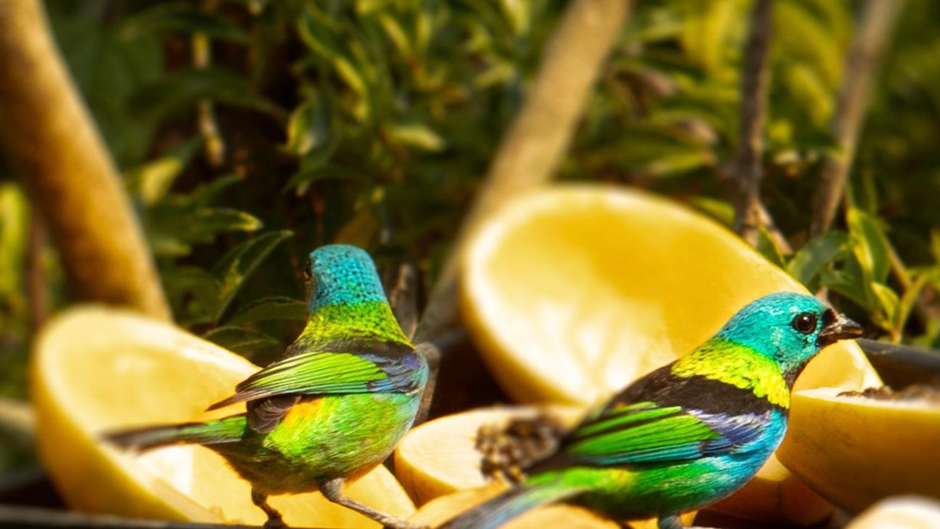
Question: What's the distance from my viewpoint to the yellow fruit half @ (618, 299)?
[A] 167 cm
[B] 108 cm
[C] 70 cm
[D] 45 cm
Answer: [C]

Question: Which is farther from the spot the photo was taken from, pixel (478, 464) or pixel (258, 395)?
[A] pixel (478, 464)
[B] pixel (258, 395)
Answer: [A]

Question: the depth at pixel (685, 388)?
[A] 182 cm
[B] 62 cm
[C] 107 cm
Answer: [B]

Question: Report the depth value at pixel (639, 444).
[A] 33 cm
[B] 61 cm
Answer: [B]

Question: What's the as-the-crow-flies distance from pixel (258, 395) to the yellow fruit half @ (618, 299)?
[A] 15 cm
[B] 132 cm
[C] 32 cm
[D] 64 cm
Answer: [A]

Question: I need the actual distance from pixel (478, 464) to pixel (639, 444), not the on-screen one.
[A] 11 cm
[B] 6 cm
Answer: [A]

